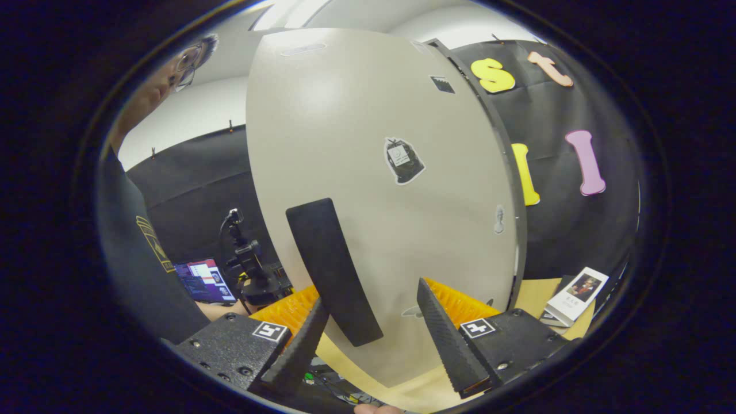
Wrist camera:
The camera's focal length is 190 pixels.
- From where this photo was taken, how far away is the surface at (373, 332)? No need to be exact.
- 0.12 m.
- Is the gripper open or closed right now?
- The gripper is open.
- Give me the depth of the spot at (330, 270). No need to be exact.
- 0.11 m.
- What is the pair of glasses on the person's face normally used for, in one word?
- Seeing
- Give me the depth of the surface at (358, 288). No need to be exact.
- 0.12 m.
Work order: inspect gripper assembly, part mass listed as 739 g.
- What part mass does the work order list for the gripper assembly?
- The work order lists a part mass of 739 g.
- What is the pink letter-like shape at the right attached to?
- The black backdrop
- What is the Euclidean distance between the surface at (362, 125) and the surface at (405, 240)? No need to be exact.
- 0.13 m.
